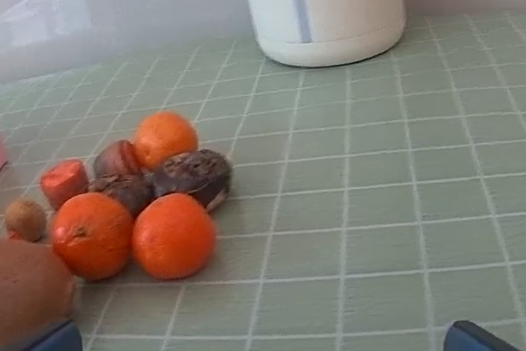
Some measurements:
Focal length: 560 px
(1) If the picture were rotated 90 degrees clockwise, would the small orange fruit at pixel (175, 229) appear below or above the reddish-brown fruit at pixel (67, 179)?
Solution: below
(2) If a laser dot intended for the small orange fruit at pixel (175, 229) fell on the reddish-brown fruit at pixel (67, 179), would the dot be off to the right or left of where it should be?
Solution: left
